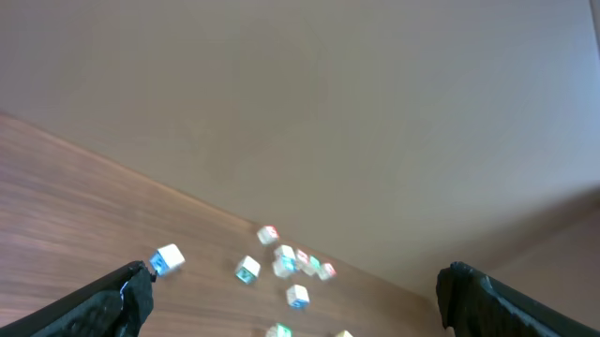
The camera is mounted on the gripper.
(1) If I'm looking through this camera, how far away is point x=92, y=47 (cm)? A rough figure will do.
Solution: 41 cm
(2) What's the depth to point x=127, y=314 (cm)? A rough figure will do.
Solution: 8 cm
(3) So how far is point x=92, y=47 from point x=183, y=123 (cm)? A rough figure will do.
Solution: 16 cm
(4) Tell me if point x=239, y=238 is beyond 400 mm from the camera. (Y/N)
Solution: Y
